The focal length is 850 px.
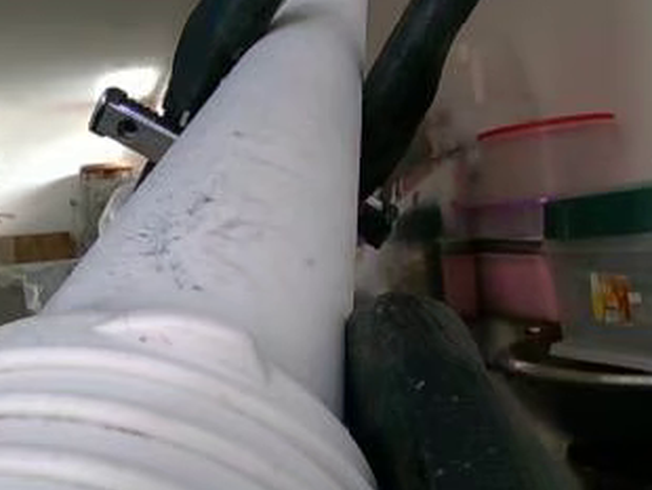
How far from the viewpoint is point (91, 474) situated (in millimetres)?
67

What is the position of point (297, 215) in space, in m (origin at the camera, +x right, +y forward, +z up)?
(-0.003, 0.097, 0.003)

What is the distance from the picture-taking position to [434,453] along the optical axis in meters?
0.075

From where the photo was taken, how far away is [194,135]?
0.117 m

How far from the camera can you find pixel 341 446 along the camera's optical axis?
0.076 metres

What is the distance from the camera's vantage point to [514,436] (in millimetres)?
75

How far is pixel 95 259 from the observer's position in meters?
0.088

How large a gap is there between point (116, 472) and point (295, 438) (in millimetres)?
17

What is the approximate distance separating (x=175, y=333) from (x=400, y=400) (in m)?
0.021

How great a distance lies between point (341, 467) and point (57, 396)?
26 millimetres

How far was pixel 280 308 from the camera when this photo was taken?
83mm

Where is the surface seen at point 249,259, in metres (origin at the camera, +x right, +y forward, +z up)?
(-0.008, 0.085, -0.002)

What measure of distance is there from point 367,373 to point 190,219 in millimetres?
25

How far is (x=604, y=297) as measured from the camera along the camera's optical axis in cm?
91.9

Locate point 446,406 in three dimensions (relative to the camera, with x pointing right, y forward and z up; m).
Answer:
(0.010, 0.075, -0.014)

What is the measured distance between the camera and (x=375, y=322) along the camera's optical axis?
87 mm
